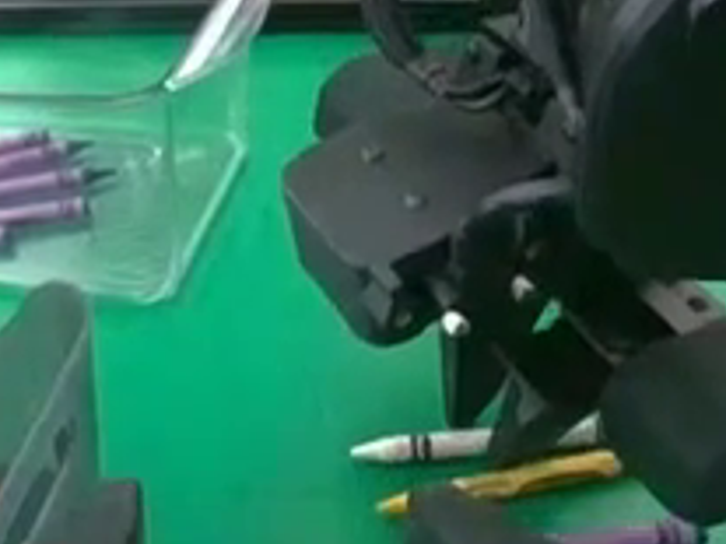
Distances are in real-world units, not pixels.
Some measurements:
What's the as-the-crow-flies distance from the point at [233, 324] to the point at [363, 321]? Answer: 16.6 centimetres
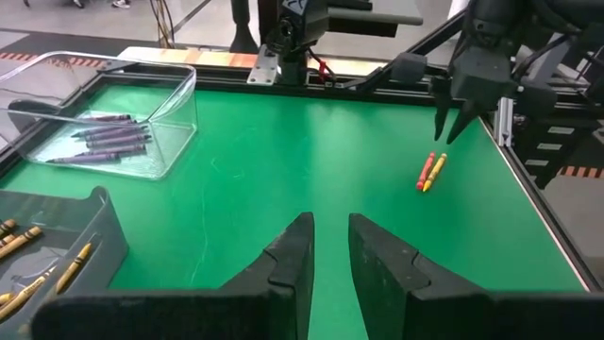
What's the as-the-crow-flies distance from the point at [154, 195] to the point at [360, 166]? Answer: 28.6 centimetres
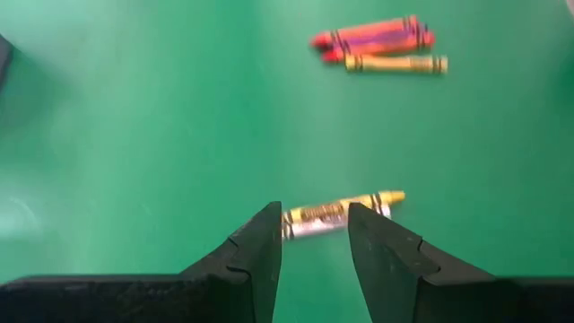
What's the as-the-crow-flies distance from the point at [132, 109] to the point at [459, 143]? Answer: 25.9 centimetres
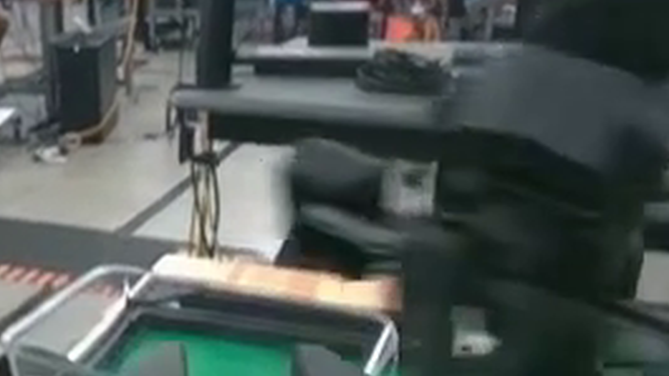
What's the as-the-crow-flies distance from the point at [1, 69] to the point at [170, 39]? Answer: 130.1 centimetres
